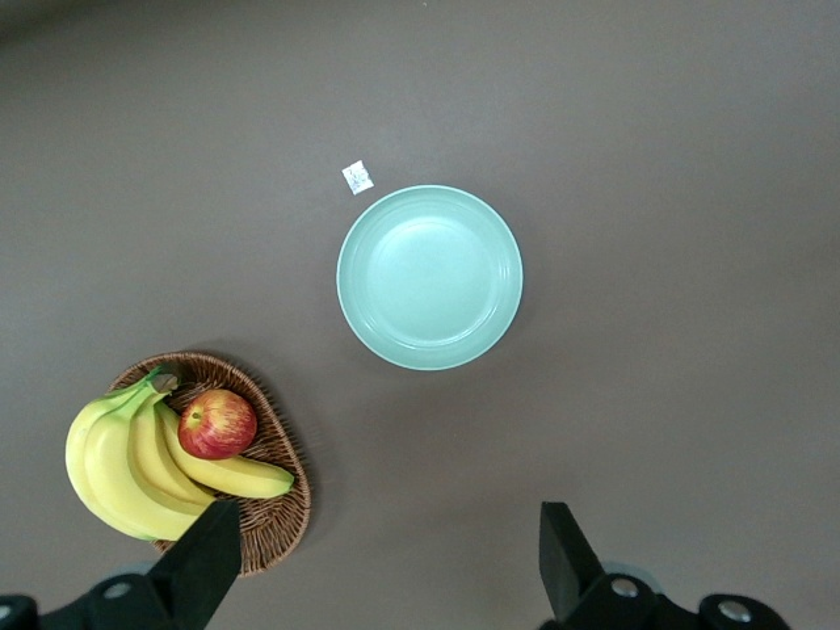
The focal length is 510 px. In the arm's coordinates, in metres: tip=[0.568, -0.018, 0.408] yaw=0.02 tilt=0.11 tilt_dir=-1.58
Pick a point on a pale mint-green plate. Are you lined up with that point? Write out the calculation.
Pale mint-green plate: pixel (429, 276)
Spot straight below the gripper: (415, 303)
Gap right in the picture ≈ 0.017 m
Gap up in the picture ≈ 0.030 m
Picture right, in the arm's axes = (cos(yaw), sin(yaw)) = (cos(0.02), sin(0.02)) = (1.000, 0.020)
Picture up, in the arm's axes = (-sin(yaw), cos(yaw)) = (-0.020, 1.000)
Move = gap right × picture right + gap up × picture up = 0.017 × (1.000, 0.020) + 0.030 × (-0.020, 1.000) = (0.016, 0.030) m
New position = tip + move = (0.568, -0.018) + (0.016, 0.030) = (0.584, 0.012) m
Distance to move = √(0.016² + 0.030²) = 0.034 m
Lined up (within 0.02 m)? 0.034 ≥ 0.02, so no
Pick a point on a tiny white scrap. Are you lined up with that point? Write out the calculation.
Tiny white scrap: pixel (358, 176)
Spot straight below the gripper: (415, 303)
Gap right in the picture ≈ -0.057 m
Gap up in the picture ≈ 0.137 m
Picture right, in the arm's axes = (cos(yaw), sin(yaw)) = (cos(0.02), sin(0.02)) = (1.000, 0.020)
Picture up, in the arm's axes = (-sin(yaw), cos(yaw)) = (-0.020, 1.000)
Move = gap right × picture right + gap up × picture up = -0.057 × (1.000, 0.020) + 0.137 × (-0.020, 1.000) = (-0.060, 0.136) m
New position = tip + move = (0.568, -0.018) + (-0.060, 0.136) = (0.508, 0.118) m
Distance to move = √((-0.060)² + 0.136²) = 0.149 m
Lined up (within 0.02 m)? 0.149 ≥ 0.02, so no
